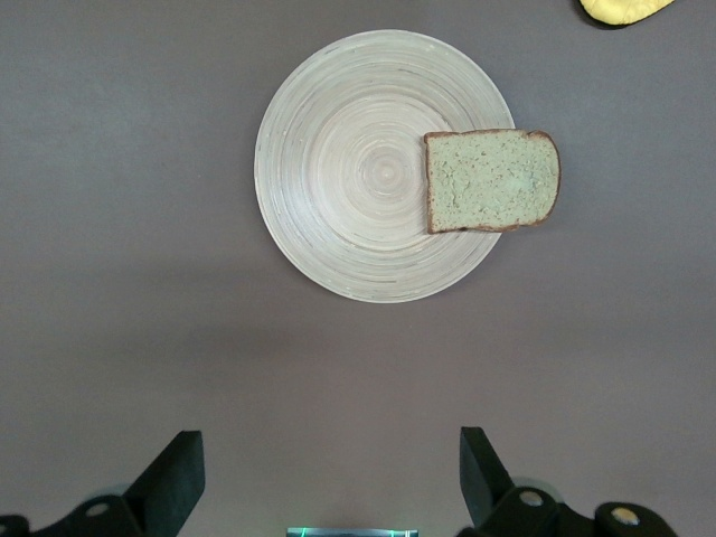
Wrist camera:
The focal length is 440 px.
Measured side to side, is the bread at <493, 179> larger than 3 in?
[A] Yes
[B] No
[A]
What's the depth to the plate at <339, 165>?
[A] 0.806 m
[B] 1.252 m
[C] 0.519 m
[C]
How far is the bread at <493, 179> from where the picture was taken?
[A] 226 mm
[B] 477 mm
[B]
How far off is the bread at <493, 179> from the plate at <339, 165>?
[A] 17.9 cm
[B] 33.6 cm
[A]
